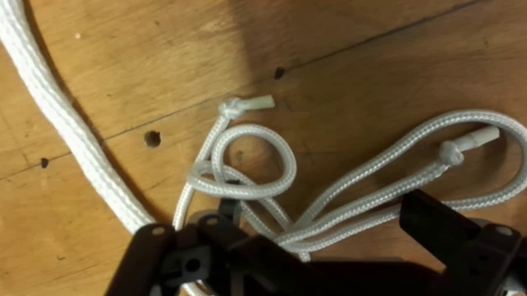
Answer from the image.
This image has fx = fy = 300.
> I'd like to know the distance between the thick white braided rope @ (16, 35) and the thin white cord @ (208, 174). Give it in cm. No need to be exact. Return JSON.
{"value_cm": 13}
